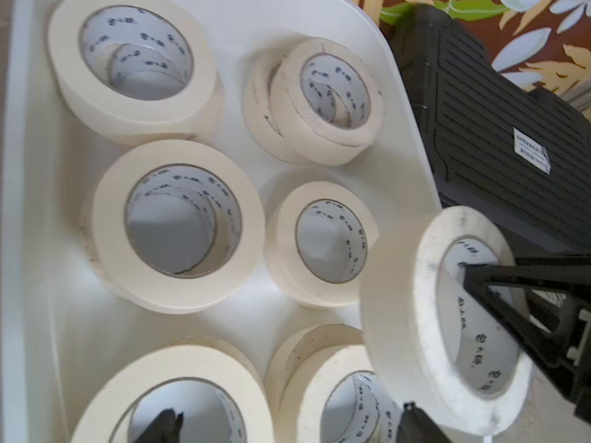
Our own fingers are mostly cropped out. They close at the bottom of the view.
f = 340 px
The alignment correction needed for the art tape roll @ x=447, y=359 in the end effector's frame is 72 millimetres right and 34 millimetres down.
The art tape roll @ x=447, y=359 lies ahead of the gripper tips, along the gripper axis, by 58 millimetres.
